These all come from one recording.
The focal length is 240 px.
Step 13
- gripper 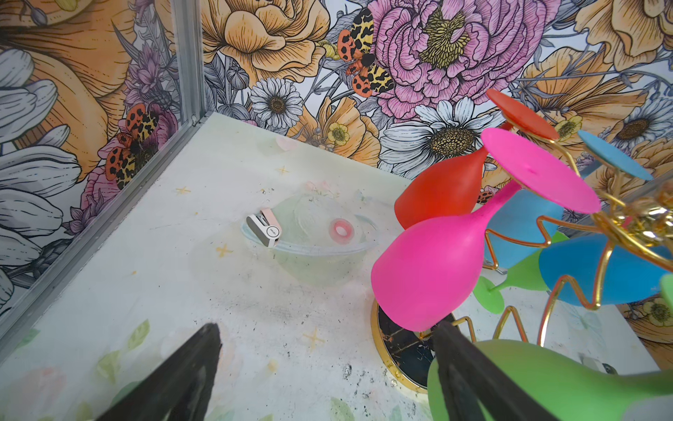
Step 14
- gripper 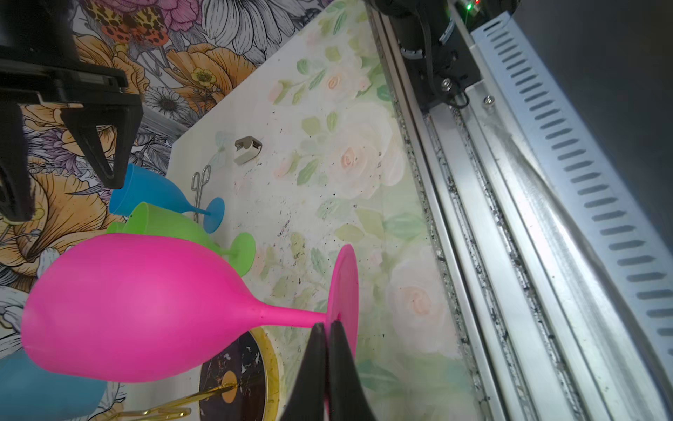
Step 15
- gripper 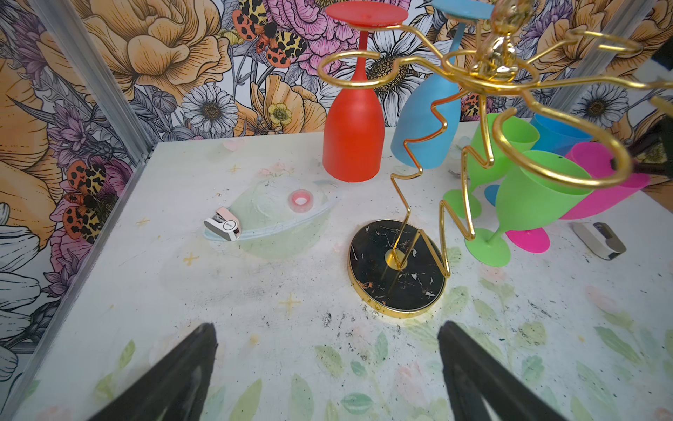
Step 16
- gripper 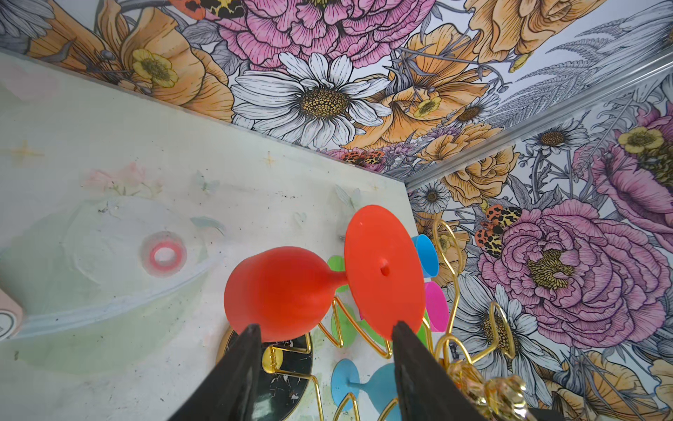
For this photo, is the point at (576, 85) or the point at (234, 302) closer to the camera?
the point at (234, 302)
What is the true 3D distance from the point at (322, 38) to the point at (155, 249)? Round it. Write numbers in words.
fifteen inches
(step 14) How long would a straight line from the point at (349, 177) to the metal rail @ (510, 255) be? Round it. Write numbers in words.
eight inches
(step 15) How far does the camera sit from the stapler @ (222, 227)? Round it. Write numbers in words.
sixteen inches
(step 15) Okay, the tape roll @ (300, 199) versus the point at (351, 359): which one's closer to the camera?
the point at (351, 359)
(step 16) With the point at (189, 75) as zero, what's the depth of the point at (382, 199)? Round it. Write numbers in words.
fifteen inches
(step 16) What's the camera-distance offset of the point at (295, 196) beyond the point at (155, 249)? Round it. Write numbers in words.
eight inches
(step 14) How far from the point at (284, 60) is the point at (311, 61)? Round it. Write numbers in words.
four inches
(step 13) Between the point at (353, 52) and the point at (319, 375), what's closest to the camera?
the point at (319, 375)
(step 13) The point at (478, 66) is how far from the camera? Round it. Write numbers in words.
nineteen inches
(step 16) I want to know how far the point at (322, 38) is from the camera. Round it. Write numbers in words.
fifteen inches
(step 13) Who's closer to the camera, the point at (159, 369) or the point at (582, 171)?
the point at (159, 369)
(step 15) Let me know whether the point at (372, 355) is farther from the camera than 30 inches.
no
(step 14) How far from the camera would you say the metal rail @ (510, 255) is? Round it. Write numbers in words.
nine inches
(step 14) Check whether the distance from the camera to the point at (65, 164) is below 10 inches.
no
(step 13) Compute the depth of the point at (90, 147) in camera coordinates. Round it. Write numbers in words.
thirteen inches
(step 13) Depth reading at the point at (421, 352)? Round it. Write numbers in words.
fourteen inches
